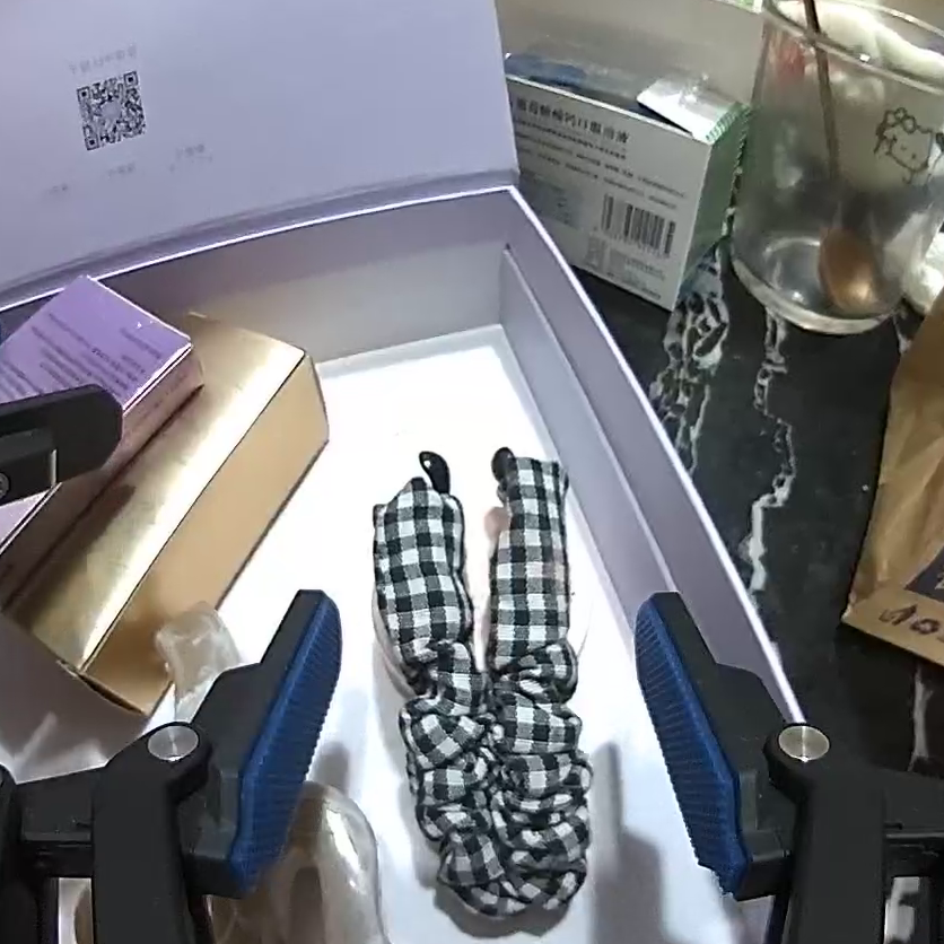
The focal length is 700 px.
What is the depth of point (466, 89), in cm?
18.1
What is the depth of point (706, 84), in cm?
20.5
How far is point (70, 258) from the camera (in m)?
0.171
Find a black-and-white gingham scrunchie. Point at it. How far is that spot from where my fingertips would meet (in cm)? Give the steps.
Where the fingertips would meet: at (494, 613), depth ≈ 12.9 cm
Black-and-white gingham scrunchie: at (499, 775), depth ≈ 11.5 cm
Forward = object depth - fingertip depth = 11.5 - 12.9 = -1.4 cm
Right of the fingertips ≈ 0.1 cm
Down from the fingertips ≈ 2.8 cm
Distance = √(forward² + right² + down²) = √((-1.4)² + 0.1² + 2.8²) = 3.1 cm
